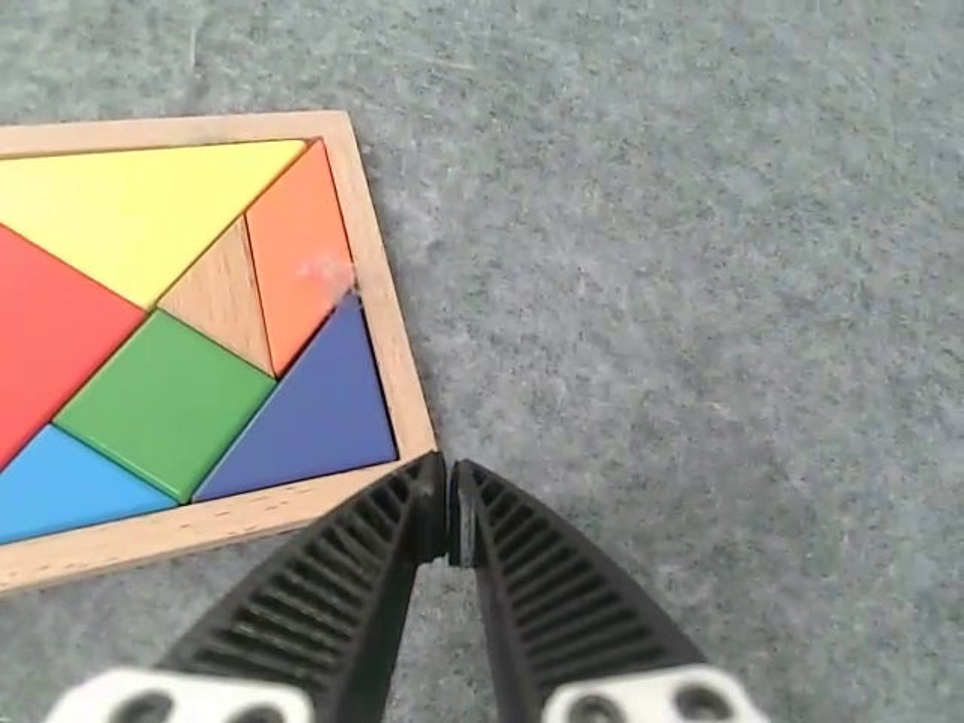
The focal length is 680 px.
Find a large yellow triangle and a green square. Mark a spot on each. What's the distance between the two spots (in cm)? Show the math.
Large yellow triangle: at (128, 217), depth ≈ 18.7 cm
Green square: at (172, 398), depth ≈ 16.7 cm
Difference across the image ≈ 5.2 cm
Depth difference = 18.7 - 16.7 = 2.0 cm
Distance = sqrt(difference across the image^2 + depth difference^2) = sqrt(5.2^2 + 2.0^2) = 5.6 cm
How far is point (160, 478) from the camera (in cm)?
15.8
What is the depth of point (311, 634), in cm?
8.5
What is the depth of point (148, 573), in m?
0.157
